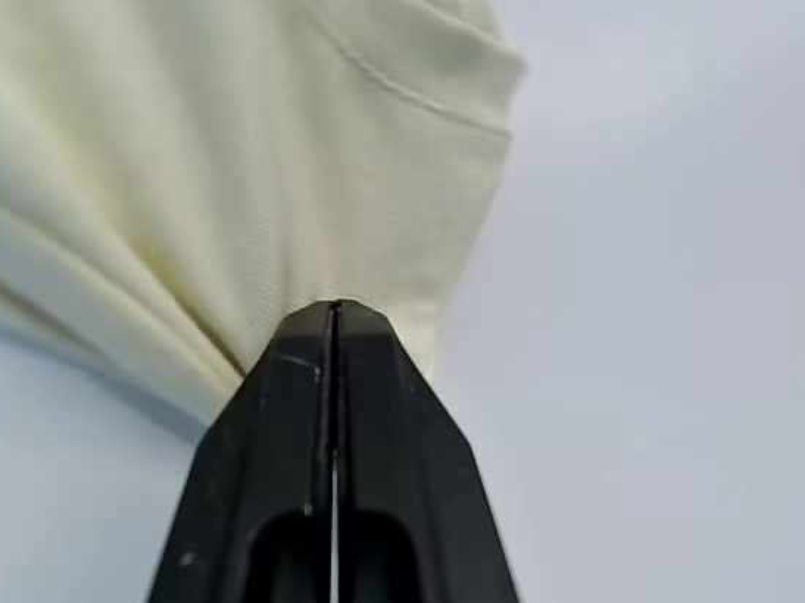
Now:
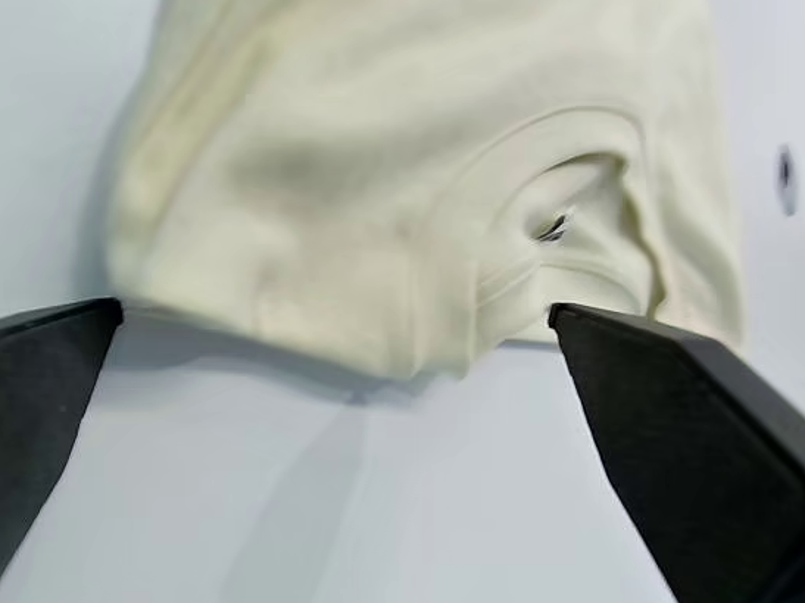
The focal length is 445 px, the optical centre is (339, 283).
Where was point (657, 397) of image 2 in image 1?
on the gripper
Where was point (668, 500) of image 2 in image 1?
on the gripper
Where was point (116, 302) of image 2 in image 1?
on the gripper
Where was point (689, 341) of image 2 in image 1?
on the gripper
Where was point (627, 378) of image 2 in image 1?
on the gripper
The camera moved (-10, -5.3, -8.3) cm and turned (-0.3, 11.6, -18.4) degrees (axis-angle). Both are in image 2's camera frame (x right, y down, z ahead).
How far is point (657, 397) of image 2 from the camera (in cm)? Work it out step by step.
Same point in image 1: it moves with the camera, so can't triangulate
Estimated depth ≈ 6.7 cm
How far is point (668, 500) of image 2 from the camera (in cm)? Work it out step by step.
Same point in image 1: it moves with the camera, so can't triangulate
Estimated depth ≈ 6.5 cm
